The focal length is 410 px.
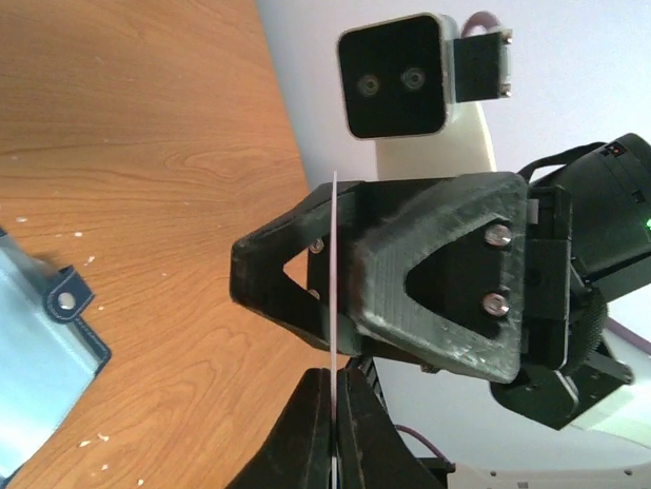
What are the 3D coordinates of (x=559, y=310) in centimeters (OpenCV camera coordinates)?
(7.8, 2.2, 13.6)

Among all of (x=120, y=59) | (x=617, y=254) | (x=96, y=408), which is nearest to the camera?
(x=617, y=254)

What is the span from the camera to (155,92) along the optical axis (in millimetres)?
368

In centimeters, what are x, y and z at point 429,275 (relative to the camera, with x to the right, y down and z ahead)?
(3.4, 1.0, 13.7)

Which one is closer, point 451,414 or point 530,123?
point 530,123

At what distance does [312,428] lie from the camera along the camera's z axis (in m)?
0.07

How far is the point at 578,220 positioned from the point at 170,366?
0.931 ft

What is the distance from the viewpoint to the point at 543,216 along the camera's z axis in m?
0.14

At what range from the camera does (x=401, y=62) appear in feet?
0.50

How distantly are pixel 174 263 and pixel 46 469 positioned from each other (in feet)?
0.53

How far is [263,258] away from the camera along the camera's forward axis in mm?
117

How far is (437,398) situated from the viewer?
73.0 centimetres

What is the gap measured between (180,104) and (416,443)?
2.223 feet

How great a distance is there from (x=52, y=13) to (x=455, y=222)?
0.33 meters

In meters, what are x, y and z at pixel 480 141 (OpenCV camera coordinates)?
(0.061, -0.040, 0.160)

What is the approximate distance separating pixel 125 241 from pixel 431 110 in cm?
24.0

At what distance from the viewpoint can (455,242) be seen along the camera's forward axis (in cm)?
12.8

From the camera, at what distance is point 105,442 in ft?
0.82

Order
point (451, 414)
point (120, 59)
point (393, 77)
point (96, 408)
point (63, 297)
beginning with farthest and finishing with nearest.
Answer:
point (451, 414) → point (120, 59) → point (96, 408) → point (63, 297) → point (393, 77)

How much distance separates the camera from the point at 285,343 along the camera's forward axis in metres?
0.48

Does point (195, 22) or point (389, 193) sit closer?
point (389, 193)

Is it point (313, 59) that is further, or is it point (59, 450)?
point (313, 59)

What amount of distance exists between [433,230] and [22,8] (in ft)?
1.04
